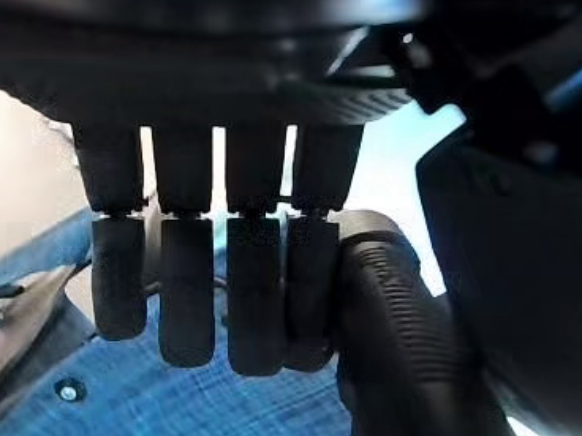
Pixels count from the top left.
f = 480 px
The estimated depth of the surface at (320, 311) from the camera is 10 cm.
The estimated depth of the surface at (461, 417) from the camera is 7 cm.
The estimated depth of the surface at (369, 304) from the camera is 9 cm.
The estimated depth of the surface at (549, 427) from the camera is 7 cm.
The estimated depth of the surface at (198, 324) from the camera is 12 cm.
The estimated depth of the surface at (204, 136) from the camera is 10 cm.
